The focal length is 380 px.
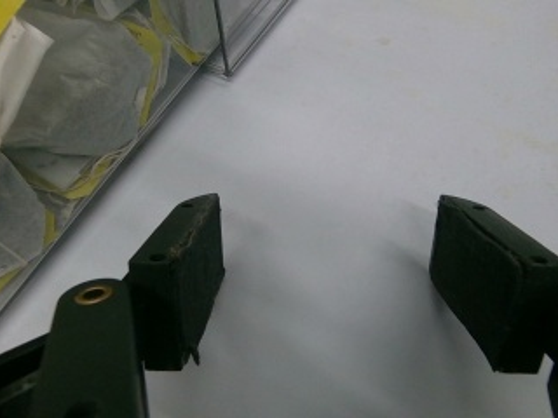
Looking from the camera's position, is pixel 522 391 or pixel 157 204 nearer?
pixel 522 391

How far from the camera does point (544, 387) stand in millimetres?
79

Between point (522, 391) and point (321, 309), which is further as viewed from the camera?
point (321, 309)

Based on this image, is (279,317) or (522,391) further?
(279,317)

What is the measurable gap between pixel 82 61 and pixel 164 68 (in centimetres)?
2.9

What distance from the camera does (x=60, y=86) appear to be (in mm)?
96

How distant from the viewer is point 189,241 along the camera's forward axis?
2.87 inches

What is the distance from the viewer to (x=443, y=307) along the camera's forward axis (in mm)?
99

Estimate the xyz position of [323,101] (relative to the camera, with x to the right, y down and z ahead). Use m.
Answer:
(0.017, -0.040, 0.141)

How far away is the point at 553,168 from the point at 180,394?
13.4 cm

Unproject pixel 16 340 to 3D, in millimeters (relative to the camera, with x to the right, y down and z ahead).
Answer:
(-68, 34, 100)

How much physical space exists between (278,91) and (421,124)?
0.179ft

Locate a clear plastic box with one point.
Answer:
(231, 44)

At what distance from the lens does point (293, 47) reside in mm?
157

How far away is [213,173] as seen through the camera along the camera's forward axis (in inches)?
4.96

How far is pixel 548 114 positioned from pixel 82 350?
6.35 inches

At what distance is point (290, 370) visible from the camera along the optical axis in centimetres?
9.5

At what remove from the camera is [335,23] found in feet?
0.54
